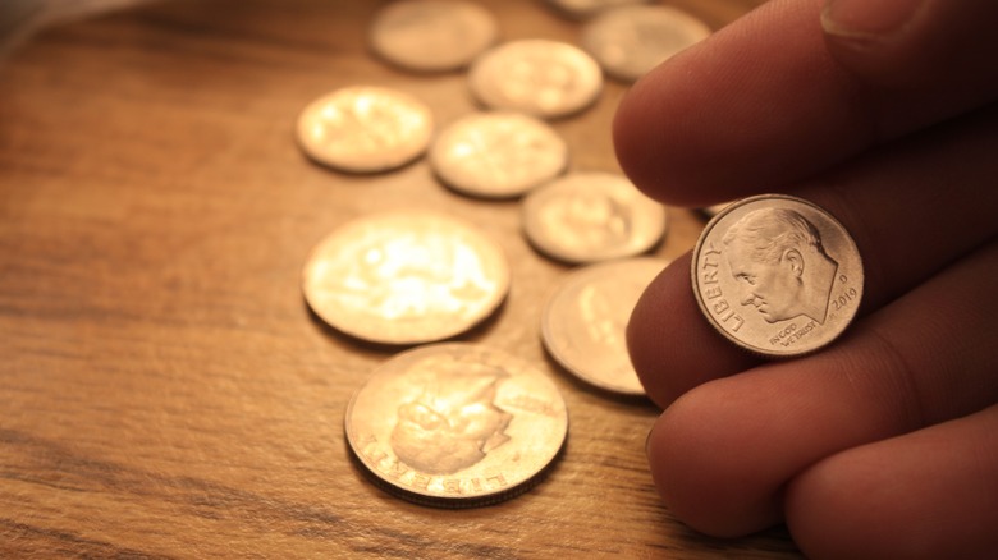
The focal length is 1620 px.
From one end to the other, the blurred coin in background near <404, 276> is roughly 2.5 centimeters.
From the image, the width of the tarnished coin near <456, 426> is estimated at 2.4 centimeters.
